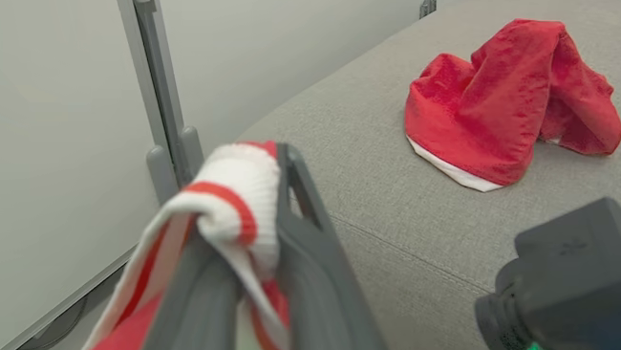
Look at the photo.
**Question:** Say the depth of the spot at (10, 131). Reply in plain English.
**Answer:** That's 59.5 centimetres.

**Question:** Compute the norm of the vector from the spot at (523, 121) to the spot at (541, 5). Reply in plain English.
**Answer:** Just about 58.9 centimetres.

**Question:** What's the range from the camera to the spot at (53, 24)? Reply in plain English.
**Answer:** I'd say 59.5 centimetres.

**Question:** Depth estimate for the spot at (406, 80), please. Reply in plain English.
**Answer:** Looks like 66.2 centimetres.

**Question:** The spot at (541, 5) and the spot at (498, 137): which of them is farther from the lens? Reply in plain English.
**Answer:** The spot at (541, 5) is deeper.

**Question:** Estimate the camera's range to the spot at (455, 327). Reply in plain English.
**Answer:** I'd estimate 41.9 centimetres.

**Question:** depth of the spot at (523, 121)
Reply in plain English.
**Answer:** About 44.3 centimetres.

